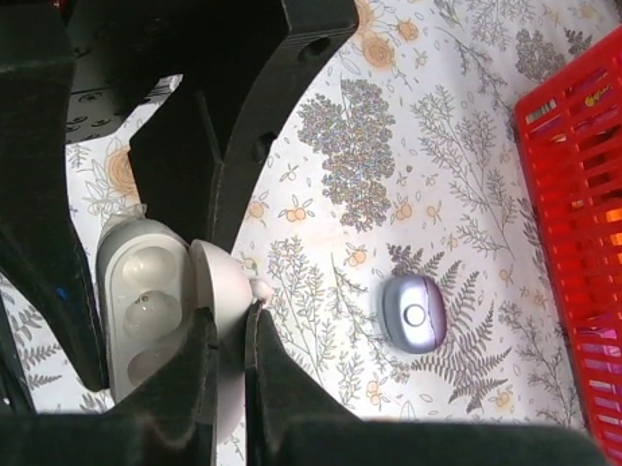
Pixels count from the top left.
<question>Depth reading at the sockets near (139,307)?
a) 125 cm
b) 61 cm
c) 15 cm
d) 30 cm</question>
<answer>c)</answer>
